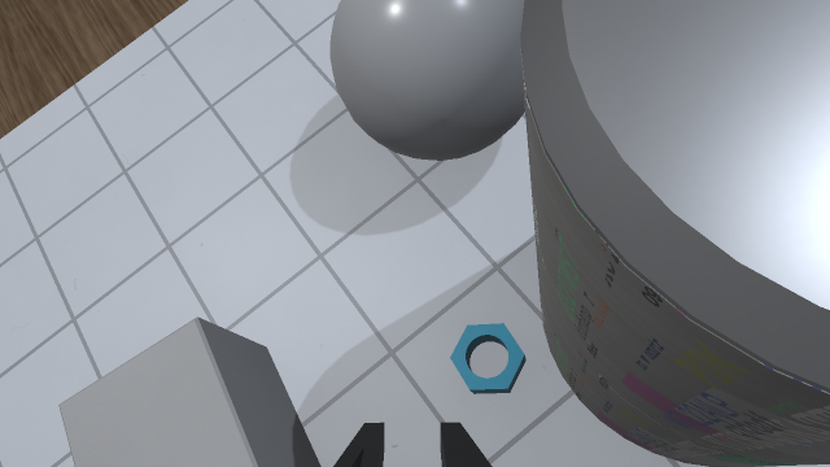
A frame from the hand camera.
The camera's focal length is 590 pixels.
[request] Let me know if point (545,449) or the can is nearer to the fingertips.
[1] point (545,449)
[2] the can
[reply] [1]
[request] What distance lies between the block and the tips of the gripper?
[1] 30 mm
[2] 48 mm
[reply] [2]
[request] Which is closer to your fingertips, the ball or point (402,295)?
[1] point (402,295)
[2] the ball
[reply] [1]
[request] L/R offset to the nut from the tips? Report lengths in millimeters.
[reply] 18 mm to the right.
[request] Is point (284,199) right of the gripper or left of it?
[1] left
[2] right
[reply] [1]
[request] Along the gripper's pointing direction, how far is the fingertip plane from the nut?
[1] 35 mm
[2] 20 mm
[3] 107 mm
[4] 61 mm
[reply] [2]
